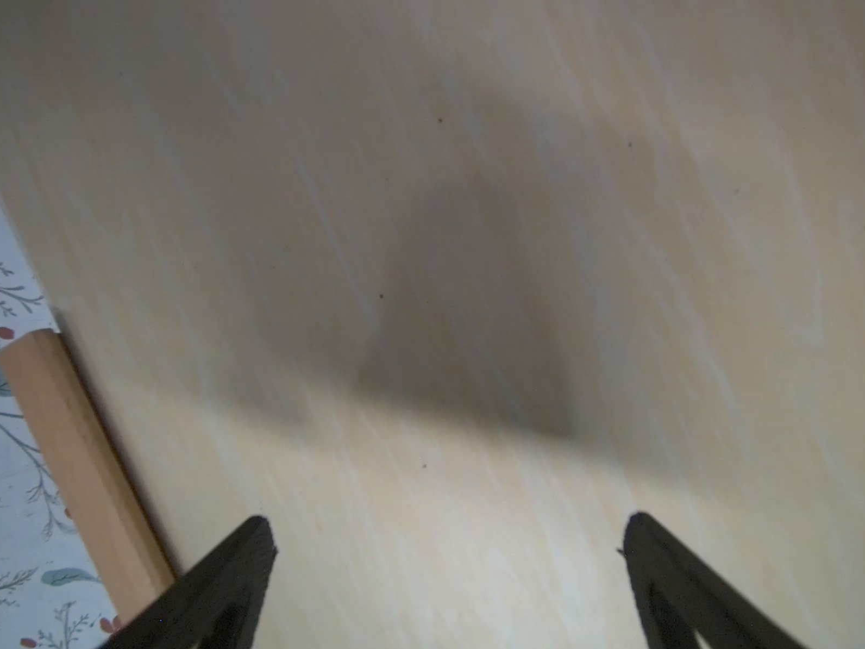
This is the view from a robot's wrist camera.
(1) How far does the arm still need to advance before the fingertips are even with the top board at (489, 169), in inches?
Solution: Measured along the approach axis, the fingertips are short of the top board at (489, 169) by 2.4 in.
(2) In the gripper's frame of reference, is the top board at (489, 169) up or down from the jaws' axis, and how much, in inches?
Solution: The TCP, moving up or down in the gripper frame to center on the top board at (489, 169), needs to go 3.0 in up.
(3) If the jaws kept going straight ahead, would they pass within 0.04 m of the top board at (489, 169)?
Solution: No.
